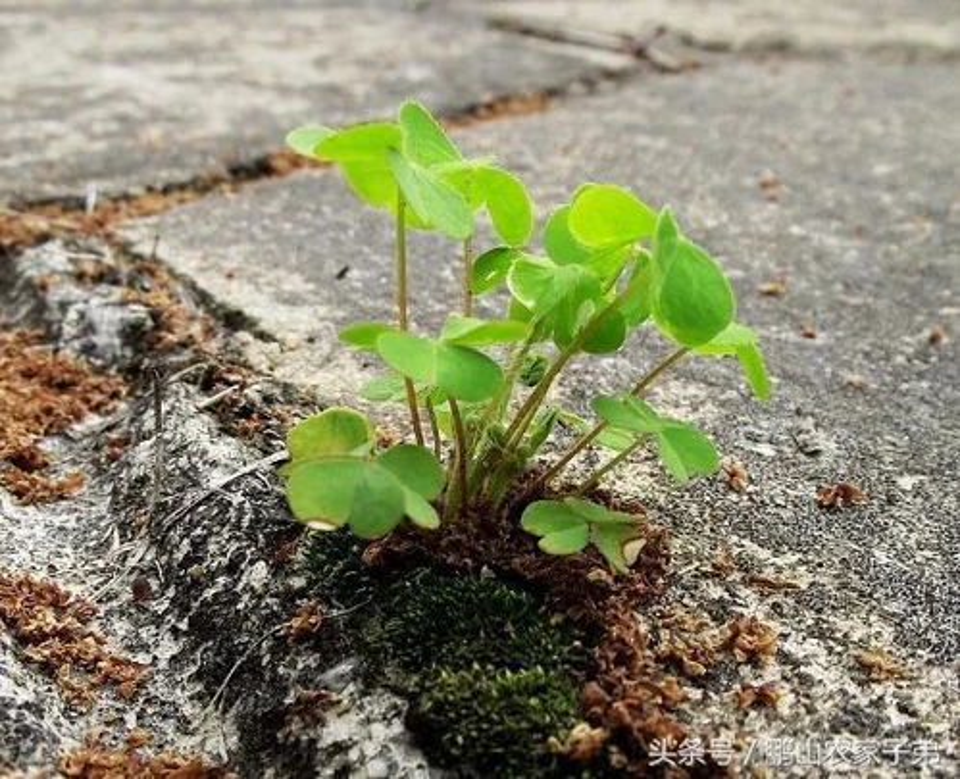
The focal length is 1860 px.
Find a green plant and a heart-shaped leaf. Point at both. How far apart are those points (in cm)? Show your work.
Green plant: at (524, 345), depth ≈ 25.7 cm
Heart-shaped leaf: at (441, 366), depth ≈ 23.7 cm
Gap across the image ≈ 1.1 cm
Depth gap = 25.7 − 23.7 = 2.0 cm
Straight-line distance = √(gap across the image² + depth gap²) = √(1.1² + 2.0²) = 2.3 cm
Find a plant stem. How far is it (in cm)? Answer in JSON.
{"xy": [403, 310], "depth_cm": 26.1}
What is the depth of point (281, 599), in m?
0.261
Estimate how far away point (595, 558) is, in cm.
26.2
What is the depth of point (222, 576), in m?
0.269
